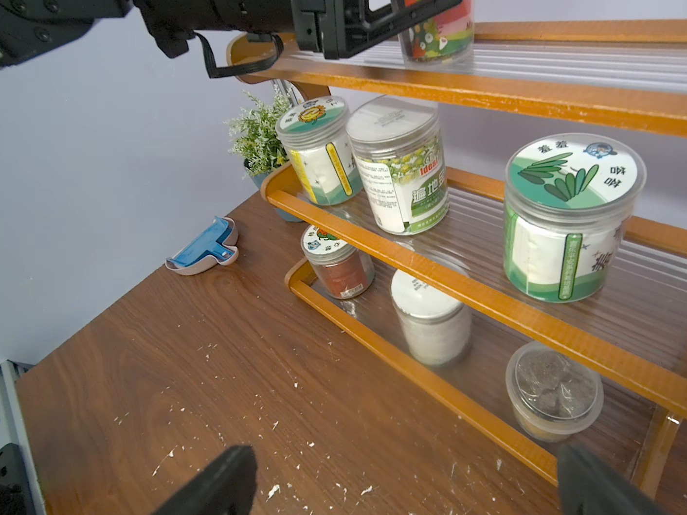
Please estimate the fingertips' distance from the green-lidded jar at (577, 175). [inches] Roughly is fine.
8 inches

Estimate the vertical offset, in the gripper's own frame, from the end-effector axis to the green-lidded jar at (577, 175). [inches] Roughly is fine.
up by 2 inches

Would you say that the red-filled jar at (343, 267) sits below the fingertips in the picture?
no

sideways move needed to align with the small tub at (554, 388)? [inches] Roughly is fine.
right by 6 inches

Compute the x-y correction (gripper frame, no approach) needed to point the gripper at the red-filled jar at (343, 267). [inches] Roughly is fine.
left by 3 inches, then down by 4 inches

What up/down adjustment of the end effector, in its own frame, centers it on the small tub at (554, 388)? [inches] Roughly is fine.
down by 5 inches

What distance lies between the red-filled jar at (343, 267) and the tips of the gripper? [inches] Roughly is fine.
14 inches

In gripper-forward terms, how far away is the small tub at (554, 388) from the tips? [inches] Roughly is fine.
6 inches

